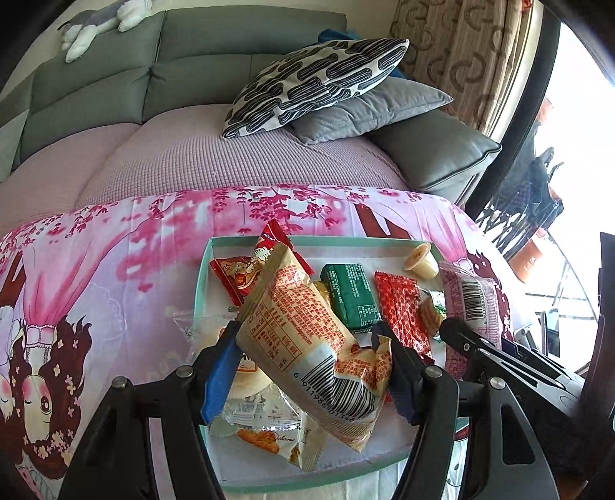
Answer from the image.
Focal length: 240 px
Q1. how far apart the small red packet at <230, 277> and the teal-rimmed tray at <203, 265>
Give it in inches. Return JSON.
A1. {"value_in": 1.2}

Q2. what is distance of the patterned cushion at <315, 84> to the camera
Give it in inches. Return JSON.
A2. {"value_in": 13.9}

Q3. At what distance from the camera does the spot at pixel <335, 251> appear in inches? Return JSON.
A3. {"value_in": 10.8}

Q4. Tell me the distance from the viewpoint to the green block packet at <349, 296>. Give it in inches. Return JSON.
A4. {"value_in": 8.5}

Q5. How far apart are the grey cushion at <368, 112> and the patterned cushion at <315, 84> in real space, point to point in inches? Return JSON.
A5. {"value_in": 5.6}

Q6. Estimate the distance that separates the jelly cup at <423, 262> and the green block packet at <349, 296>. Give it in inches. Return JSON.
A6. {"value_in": 4.6}

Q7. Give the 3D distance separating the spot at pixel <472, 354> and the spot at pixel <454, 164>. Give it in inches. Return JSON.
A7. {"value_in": 19.5}

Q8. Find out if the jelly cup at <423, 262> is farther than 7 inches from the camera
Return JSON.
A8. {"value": true}

